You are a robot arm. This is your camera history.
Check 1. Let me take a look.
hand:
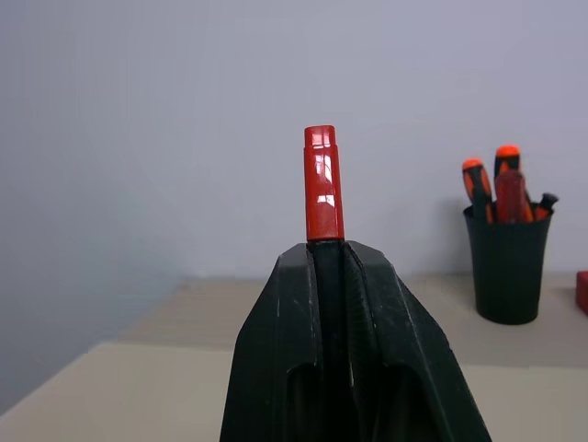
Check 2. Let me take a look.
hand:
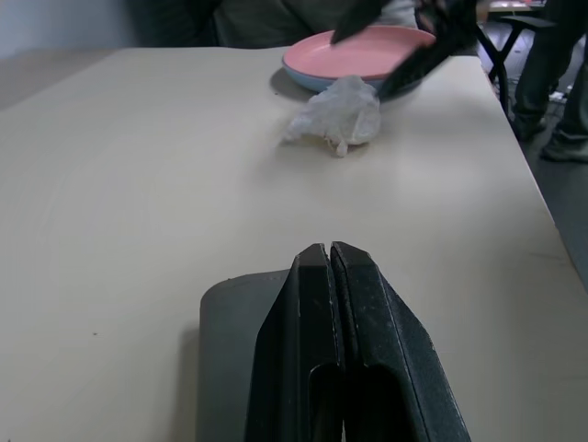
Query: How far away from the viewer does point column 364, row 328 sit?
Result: Roughly 6.3cm
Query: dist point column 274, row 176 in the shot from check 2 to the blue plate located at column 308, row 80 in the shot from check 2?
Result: Roughly 16.5cm
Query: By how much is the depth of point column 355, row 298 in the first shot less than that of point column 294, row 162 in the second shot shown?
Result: 24.2cm
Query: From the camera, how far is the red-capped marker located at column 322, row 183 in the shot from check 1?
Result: Roughly 10.5cm
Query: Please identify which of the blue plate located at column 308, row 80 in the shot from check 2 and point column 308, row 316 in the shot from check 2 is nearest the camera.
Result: Point column 308, row 316 in the shot from check 2
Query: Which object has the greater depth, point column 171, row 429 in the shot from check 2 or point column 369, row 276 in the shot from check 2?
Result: Point column 171, row 429 in the shot from check 2
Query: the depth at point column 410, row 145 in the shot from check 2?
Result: Roughly 32.4cm
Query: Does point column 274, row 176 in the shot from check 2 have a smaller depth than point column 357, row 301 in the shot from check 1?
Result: No
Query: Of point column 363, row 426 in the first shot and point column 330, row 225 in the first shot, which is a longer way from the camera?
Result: Point column 330, row 225 in the first shot
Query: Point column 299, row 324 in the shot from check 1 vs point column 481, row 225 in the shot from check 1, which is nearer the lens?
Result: Point column 299, row 324 in the shot from check 1
